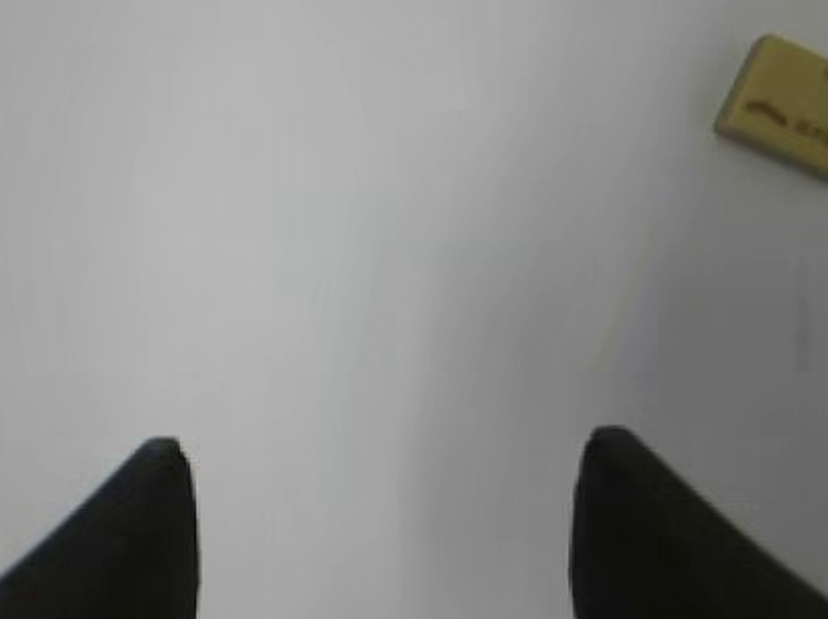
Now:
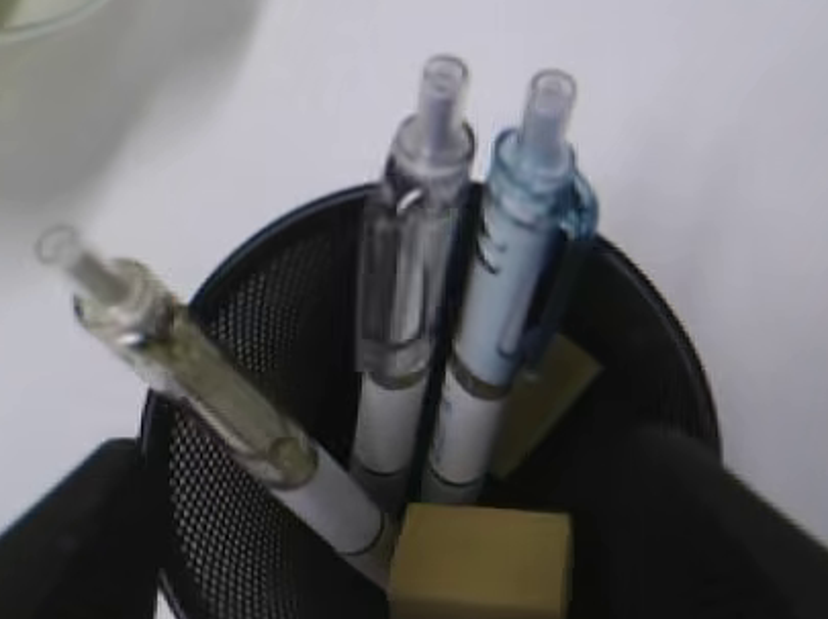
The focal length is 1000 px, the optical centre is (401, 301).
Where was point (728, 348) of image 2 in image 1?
out of view
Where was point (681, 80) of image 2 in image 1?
out of view
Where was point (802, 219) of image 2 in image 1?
out of view
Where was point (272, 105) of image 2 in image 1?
out of view
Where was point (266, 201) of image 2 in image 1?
out of view
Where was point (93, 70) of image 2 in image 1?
out of view
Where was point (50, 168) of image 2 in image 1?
out of view
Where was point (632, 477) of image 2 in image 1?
on the gripper
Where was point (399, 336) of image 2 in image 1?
out of view
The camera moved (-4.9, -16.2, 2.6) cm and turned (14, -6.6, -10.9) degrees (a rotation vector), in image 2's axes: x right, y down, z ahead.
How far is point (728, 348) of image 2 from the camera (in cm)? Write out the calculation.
Match in image 1: out of view, so can't triangulate
Estimated depth ≈ 22.0 cm
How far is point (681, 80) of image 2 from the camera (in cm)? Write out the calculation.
Match in image 1: out of view, so can't triangulate
Estimated depth ≈ 22.9 cm
